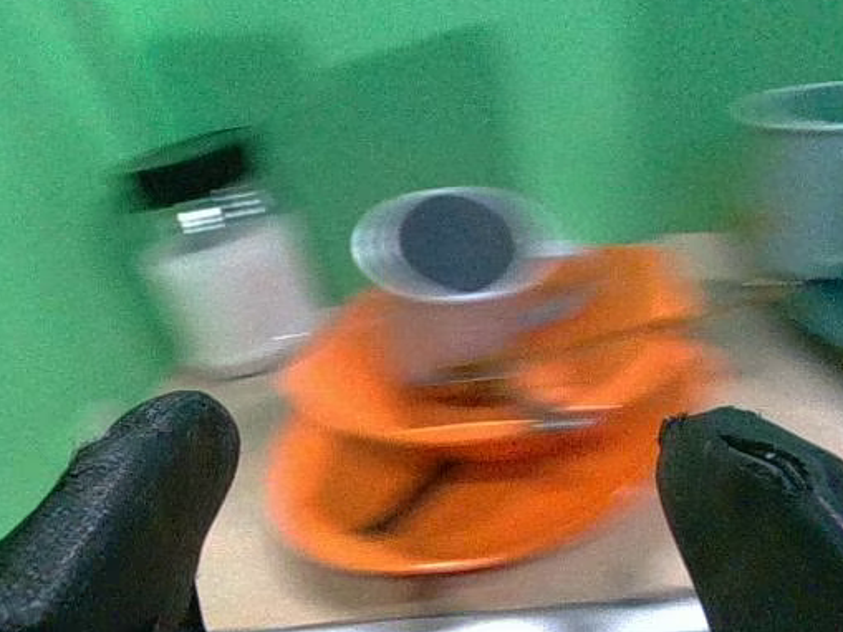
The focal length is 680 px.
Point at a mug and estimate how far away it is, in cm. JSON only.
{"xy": [462, 257], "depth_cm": 36.2}
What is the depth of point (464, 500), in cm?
30.1
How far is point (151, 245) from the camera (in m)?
0.454
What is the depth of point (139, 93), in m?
0.487
